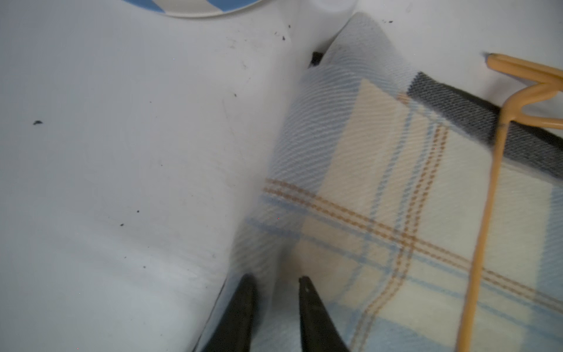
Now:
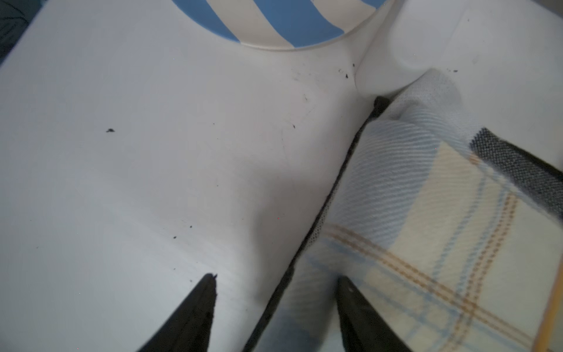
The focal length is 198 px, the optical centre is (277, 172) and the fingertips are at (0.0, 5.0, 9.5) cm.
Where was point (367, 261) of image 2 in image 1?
[301, 211]
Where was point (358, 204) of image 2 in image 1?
[282, 153]
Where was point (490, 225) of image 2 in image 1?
[421, 158]
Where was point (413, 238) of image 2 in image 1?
[343, 180]
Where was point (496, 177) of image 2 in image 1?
[427, 113]
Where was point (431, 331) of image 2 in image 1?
[374, 270]
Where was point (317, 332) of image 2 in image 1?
[263, 288]
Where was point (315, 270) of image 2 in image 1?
[250, 228]
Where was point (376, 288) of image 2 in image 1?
[314, 237]
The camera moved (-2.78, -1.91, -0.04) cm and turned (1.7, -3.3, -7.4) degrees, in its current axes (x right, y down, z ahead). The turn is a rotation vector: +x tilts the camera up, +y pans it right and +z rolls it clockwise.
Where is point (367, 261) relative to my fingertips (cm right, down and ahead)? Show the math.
In image 1: (301, 211)
Lens distortion: small
Corrected for the turn = (301, 211) rotated by (-1.7, 3.3, 7.4) degrees = (307, 221)
Parallax in x = 307 - 367 = -60 px
Pixels from centre = 307 - 277 = 30 px
Depth = (focal length · move right - pixels from centre · move ahead) / parallax = (198 · (-2.78) - 30 · (-0.04)) / (-60) = (-550.44 - (-1.2)) / (-60) = -549.24 / (-60) = 9.2 cm
Right of the camera ≈ 4.2 cm
Down from the camera ≈ 3.9 cm
Offset = (right, down, depth) - fingertips = (4.2, 3.9, 9.2) - (0.0, 5.0, 9.5) = (4.2, -1.1, -0.3) cm
Between the fingers? maybe
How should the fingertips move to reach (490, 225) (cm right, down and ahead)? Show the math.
In image 1: (421, 158)
Lens distortion: small
Corrected for the turn = (421, 158) rotated by (-1.7, 3.3, 7.4) degrees = (439, 184)
Parallax in x = 439 - 490 = -51 px
Pixels from centre = 439 - 277 = 162 px
Depth = (focal length · move right - pixels from centre · move ahead) / parallax = (198 · (-2.78) - 162 · (-0.04)) / (-51) = (-550.44 - (-6.48)) / (-51) = -543.96 / (-51) = 10.7 cm
Right of the camera ≈ 11.6 cm
Down from the camera ≈ 2.7 cm
Offset = (right, down, depth) - fingertips = (11.6, 2.7, 10.7) - (0.0, 5.0, 9.5) = (11.6, -2.3, 1.2) cm
Between the fingers? no
